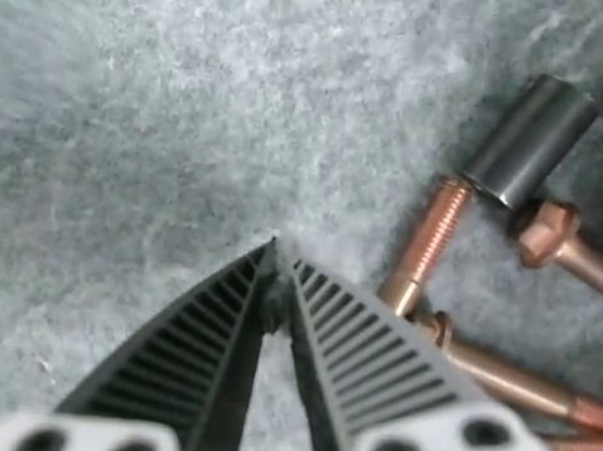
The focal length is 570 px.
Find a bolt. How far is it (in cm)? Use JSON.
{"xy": [425, 245], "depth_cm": 14.9}
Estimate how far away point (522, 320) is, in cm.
15.3
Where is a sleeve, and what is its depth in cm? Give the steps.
Position in the image: (531, 139)
Opposite edges: (484, 194), (576, 86)
Size in pixels = √((576 - 484)² + (194 - 86)²) = 142 px
True size ≈ 3.4 cm
Depth = focal length · true size / size in pixels = 570 · 3.4 / 142 = 13.6 cm
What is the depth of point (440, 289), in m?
0.16
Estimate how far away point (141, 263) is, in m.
0.16
